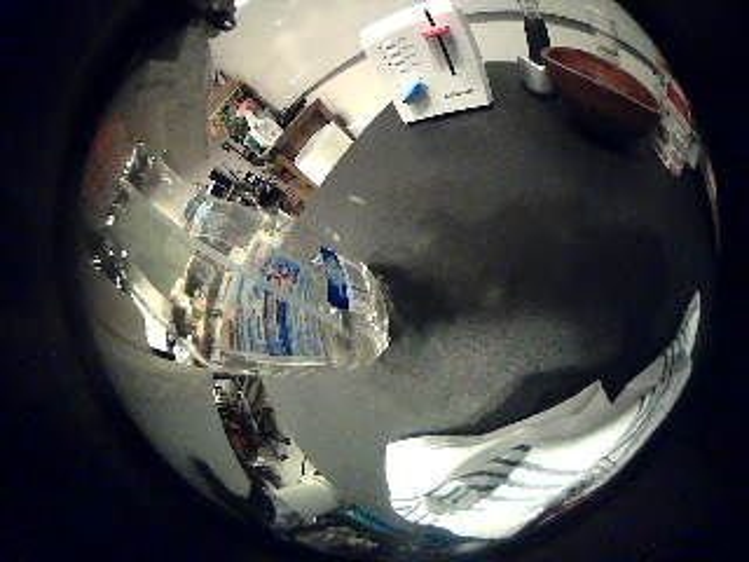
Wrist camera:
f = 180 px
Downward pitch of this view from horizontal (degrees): 53
